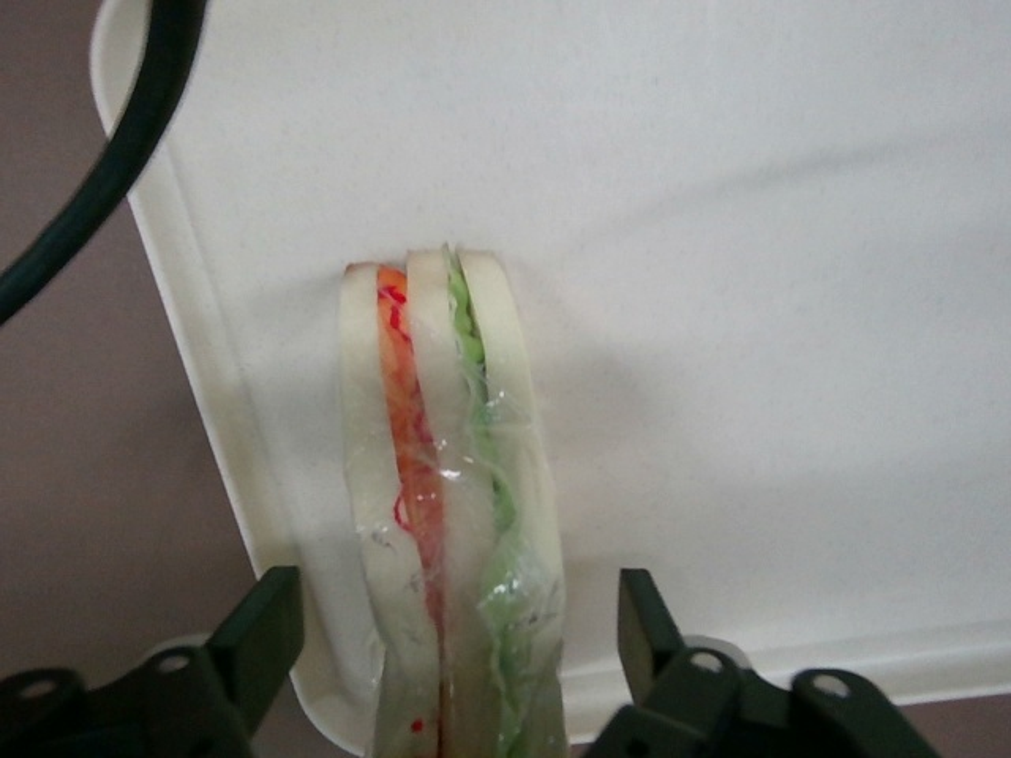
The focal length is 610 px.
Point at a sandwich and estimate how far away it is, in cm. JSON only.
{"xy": [449, 523], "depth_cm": 15.1}
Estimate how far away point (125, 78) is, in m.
0.18
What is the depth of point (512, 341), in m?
0.16
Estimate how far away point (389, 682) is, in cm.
15.2
